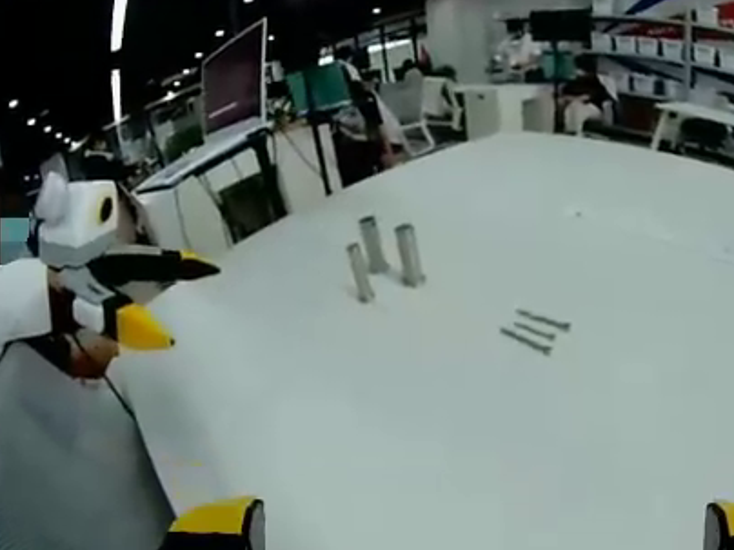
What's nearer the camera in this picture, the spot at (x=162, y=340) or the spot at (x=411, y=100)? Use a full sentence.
In the depth comparison of the spot at (x=162, y=340) and the spot at (x=411, y=100), the closer one is the spot at (x=162, y=340).
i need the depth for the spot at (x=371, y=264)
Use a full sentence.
The distance from the camera to the spot at (x=371, y=264) is 45.0 cm.
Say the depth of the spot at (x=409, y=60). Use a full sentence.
The estimated depth of the spot at (x=409, y=60) from the camera is 528.6 cm.
